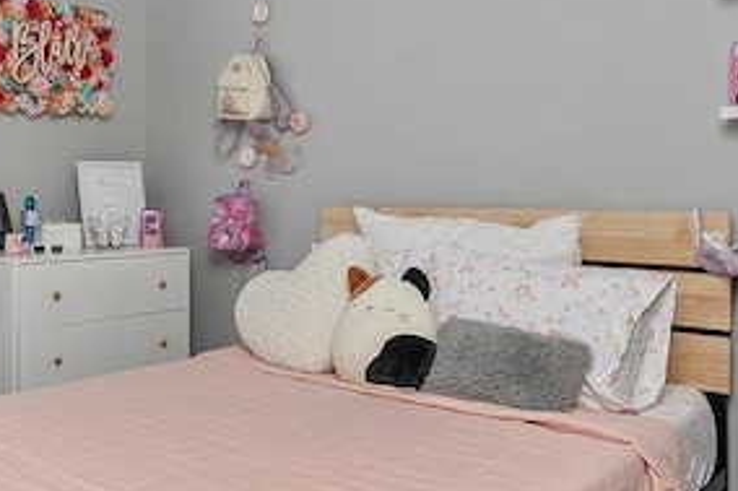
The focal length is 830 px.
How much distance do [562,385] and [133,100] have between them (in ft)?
8.67

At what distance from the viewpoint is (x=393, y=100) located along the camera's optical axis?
128 inches

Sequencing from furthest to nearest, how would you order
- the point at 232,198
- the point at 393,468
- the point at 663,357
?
the point at 232,198 → the point at 663,357 → the point at 393,468

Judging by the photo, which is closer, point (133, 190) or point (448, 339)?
point (448, 339)

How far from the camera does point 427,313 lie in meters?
2.62

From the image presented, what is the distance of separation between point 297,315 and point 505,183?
87 cm

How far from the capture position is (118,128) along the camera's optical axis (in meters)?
3.98

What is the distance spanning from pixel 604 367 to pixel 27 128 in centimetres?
257

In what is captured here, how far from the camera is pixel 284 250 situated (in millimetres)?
3621

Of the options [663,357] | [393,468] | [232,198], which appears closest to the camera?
[393,468]

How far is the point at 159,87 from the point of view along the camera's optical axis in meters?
4.02

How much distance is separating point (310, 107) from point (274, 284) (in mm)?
918

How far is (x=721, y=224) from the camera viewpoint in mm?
2579

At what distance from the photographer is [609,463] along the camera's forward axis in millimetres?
1979

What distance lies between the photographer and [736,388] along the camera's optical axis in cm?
265

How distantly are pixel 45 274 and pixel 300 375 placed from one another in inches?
46.0

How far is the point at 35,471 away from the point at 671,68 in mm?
2119

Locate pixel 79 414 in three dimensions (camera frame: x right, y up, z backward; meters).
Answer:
(-0.76, -0.44, -2.10)

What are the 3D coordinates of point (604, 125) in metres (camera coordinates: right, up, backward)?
(0.72, 0.38, -2.80)

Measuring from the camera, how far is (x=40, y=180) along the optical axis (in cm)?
361

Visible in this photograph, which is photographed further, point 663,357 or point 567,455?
point 663,357

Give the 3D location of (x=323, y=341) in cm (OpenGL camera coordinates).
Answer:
(-16, -30, -269)

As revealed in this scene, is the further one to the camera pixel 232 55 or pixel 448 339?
pixel 232 55
